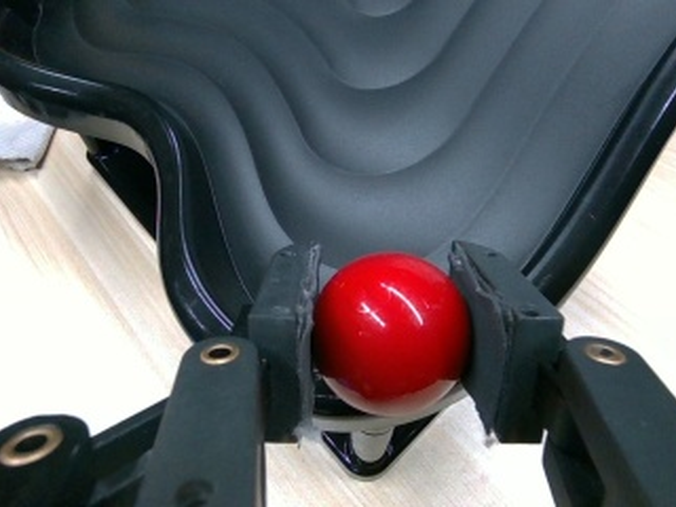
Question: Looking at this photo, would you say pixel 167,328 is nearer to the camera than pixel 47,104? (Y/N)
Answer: N

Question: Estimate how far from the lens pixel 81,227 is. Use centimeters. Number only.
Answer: 28.3

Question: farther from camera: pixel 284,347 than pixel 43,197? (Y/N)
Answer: N

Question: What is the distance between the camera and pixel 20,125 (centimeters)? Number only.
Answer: 33.1

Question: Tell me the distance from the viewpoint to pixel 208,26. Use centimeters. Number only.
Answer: 20.2

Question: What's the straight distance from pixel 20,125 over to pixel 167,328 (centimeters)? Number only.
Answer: 21.1

